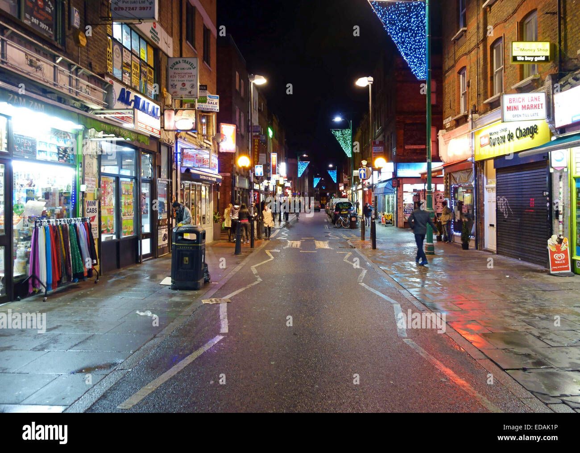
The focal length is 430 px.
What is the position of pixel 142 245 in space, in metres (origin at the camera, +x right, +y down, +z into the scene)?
(-4.74, 0.60, 13.81)

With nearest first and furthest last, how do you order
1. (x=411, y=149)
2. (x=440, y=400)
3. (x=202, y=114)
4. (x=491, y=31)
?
1. (x=440, y=400)
2. (x=491, y=31)
3. (x=202, y=114)
4. (x=411, y=149)

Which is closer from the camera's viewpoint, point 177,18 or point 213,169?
point 177,18

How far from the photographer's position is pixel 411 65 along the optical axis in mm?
17250

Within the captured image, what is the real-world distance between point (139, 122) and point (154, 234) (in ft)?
15.3

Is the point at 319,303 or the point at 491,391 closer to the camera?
the point at 491,391

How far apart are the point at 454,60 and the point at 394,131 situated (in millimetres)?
14507

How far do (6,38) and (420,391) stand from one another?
835cm

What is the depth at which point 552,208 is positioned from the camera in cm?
1166

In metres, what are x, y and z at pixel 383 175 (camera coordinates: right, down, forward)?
(8.26, -4.54, 38.00)

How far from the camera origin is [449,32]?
1998cm

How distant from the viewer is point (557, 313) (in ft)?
23.8

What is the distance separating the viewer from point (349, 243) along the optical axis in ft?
66.0

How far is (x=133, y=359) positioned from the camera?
17.1ft

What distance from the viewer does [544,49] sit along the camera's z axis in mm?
11164

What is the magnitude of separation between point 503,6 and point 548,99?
529 cm

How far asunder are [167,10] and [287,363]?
14.8m

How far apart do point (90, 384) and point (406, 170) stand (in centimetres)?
3170

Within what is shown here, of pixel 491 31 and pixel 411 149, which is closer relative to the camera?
pixel 491 31

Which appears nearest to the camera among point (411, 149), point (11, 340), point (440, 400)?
point (440, 400)

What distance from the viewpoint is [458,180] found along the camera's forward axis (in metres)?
19.4

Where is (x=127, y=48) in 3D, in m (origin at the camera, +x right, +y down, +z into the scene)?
(-4.84, -5.28, 12.78)

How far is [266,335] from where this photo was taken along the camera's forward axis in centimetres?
616
